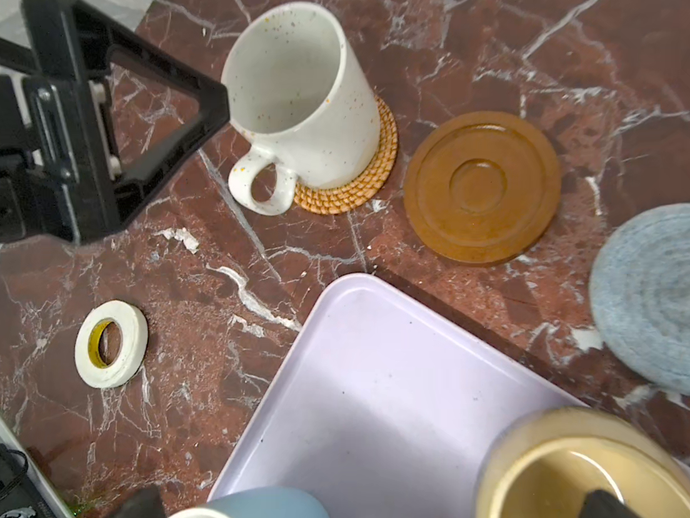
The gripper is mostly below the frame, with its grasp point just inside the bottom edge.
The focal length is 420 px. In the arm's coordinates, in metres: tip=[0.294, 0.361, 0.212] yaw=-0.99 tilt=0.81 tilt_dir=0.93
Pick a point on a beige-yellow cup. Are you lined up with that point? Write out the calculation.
Beige-yellow cup: at (540, 494)
Going straight down, the gripper lands at: (462, 433)
Offset right in the image: about 0.044 m
Offset up in the image: about -0.028 m
Image right, in the arm's axes = (cos(yaw), sin(yaw)) = (cos(-0.99), sin(-0.99)) = (0.549, -0.836)
Image up, in the arm's axes = (-sin(yaw), cos(yaw)) = (0.836, 0.549)
Move = offset right * image right + offset up * image up = 0.044 * (0.549, -0.836) + (-0.028) * (0.836, 0.549) = (0.001, -0.052) m
New position = tip + move = (0.294, 0.361) + (0.001, -0.052) = (0.295, 0.309) m
Distance to move = sqrt(0.001^2 + (-0.052)^2) = 0.052 m
Lined up (within 0.02 m)? 0.052 >= 0.02, so no
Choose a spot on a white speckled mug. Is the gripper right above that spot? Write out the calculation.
White speckled mug: at (303, 38)
Going straight down, the gripper lands at: (462, 433)
Offset right in the image: about -0.084 m
Offset up in the image: about 0.248 m
Image right, in the arm's axes = (cos(yaw), sin(yaw)) = (cos(-0.99), sin(-0.99)) = (0.549, -0.836)
Image up, in the arm's axes = (-sin(yaw), cos(yaw)) = (0.836, 0.549)
Move = offset right * image right + offset up * image up = -0.084 * (0.549, -0.836) + 0.248 * (0.836, 0.549) = (0.161, 0.206) m
New position = tip + move = (0.294, 0.361) + (0.161, 0.206) = (0.455, 0.567) m
Distance to move = sqrt(0.161^2 + 0.206^2) = 0.261 m
Lined up (within 0.02 m)? 0.261 >= 0.02, so no
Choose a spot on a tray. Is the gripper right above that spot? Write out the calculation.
Tray: at (387, 408)
Going straight down, the gripper lands at: (462, 433)
Offset right in the image: about -0.051 m
Offset up in the image: about 0.014 m
Image right, in the arm's axes = (cos(yaw), sin(yaw)) = (cos(-0.99), sin(-0.99)) = (0.549, -0.836)
Image up, in the arm's axes = (-sin(yaw), cos(yaw)) = (0.836, 0.549)
Move = offset right * image right + offset up * image up = -0.051 * (0.549, -0.836) + 0.014 * (0.836, 0.549) = (-0.016, 0.050) m
New position = tip + move = (0.294, 0.361) + (-0.016, 0.050) = (0.278, 0.411) m
Distance to move = sqrt((-0.016)^2 + 0.050^2) = 0.052 m
Lined up (within 0.02 m)? 0.052 >= 0.02, so no
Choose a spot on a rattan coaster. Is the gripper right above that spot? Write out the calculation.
Rattan coaster: at (337, 199)
Going straight down, the gripper lands at: (462, 433)
Offset right in the image: about -0.089 m
Offset up in the image: about 0.166 m
Image right, in the arm's axes = (cos(yaw), sin(yaw)) = (cos(-0.99), sin(-0.99)) = (0.549, -0.836)
Image up, in the arm's axes = (-sin(yaw), cos(yaw)) = (0.836, 0.549)
Move = offset right * image right + offset up * image up = -0.089 * (0.549, -0.836) + 0.166 * (0.836, 0.549) = (0.090, 0.166) m
New position = tip + move = (0.294, 0.361) + (0.090, 0.166) = (0.384, 0.527) m
Distance to move = sqrt(0.090^2 + 0.166^2) = 0.189 m
Lined up (within 0.02 m)? 0.189 >= 0.02, so no
